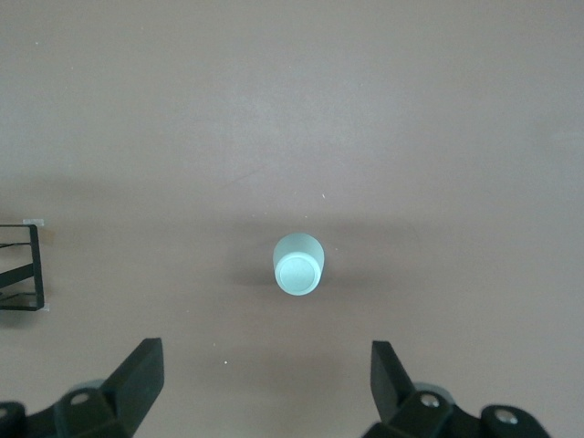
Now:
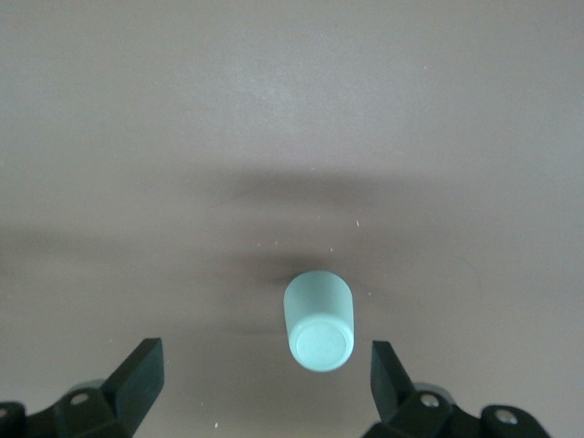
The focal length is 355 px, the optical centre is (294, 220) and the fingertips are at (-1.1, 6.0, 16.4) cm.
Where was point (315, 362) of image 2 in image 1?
[293, 286]
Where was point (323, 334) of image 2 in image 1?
[298, 265]
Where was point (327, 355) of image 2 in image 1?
[301, 280]
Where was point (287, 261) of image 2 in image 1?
[275, 226]
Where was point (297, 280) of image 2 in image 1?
[283, 239]
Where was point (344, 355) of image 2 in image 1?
[314, 282]
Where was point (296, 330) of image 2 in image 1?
[279, 264]
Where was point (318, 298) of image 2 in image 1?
[296, 245]
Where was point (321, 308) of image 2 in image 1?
[298, 249]
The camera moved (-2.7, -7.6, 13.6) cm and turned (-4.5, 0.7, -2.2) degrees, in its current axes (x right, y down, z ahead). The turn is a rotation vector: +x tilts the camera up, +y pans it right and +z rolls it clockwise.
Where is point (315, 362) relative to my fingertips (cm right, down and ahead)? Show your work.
Match in image 1: (293, 286)
Lens distortion: small
With the camera's turn undone = (293, 286) rotated by (4.5, -0.7, 2.2) degrees = (287, 257)
Shift in y = 257 - 362 = -105 px
Pixels from centre = 257 - 220 = 37 px
Depth = (focal length * move down - pixels from centre * move ahead) / shift = (355 * (-7.6) - 37 * 13.6) / (-105) = (-2698 - 503.2) / (-105) = -3201.2 / (-105) = 30.5 cm
Right of the camera = (x - centre x) * depth / focal length = (315 - 294) * 30.5 / 355 = 1.8 cm
Down from the camera = (y - centre y) * depth / focal length = (362 - 220) * 30.5 / 355 = 12.2 cm
Offset = (right, down, depth) - fingertips = (1.8, 12.2, 30.5) - (-1.1, 6.0, 16.4) = (2.9, 6.2, 14.1) cm
Between the fingers? no
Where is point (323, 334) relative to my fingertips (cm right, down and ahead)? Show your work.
Match in image 1: (298, 265)
Lens distortion: small
With the camera's turn undone = (298, 265) rotated by (4.5, -0.7, 2.2) degrees = (292, 237)
Shift in y = 237 - 334 = -97 px
Pixels from centre = 237 - 220 = 17 px
Depth = (focal length * move down - pixels from centre * move ahead) / shift = (355 * (-7.6) - 17 * 13.6) / (-97) = (-2698 - 231.2) / (-97) = -2929.2 / (-97) = 30.2 cm
Right of the camera = (x - centre x) * depth / focal length = (323 - 294) * 30.2 / 355 = 2.5 cm
Down from the camera = (y - centre y) * depth / focal length = (334 - 220) * 30.2 / 355 = 9.7 cm
Offset = (right, down, depth) - fingertips = (2.5, 9.7, 30.2) - (-1.1, 6.0, 16.4) = (3.6, 3.7, 13.8) cm
Between the fingers? no
